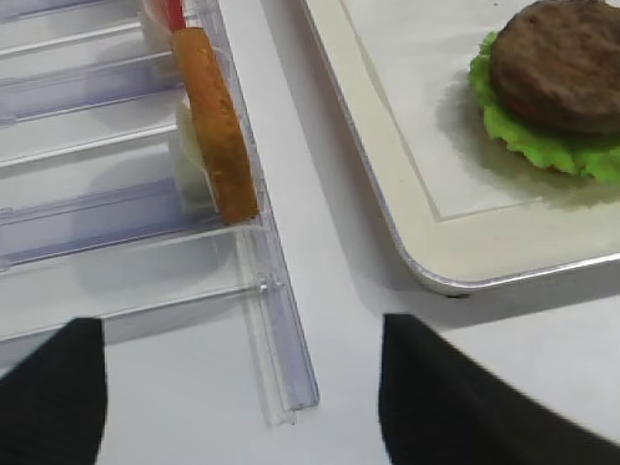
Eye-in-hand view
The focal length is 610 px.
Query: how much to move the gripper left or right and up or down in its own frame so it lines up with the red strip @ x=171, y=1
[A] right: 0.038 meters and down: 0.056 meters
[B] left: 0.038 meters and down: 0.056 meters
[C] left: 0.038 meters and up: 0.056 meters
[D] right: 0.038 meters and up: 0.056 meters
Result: C
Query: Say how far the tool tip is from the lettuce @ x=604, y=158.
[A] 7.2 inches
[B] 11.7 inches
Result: B
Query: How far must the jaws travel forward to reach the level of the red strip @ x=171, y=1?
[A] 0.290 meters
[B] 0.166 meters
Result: A
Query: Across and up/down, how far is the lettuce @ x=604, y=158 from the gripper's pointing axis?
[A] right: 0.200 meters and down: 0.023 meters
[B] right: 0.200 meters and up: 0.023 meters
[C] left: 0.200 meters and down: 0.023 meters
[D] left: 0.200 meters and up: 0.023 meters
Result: A
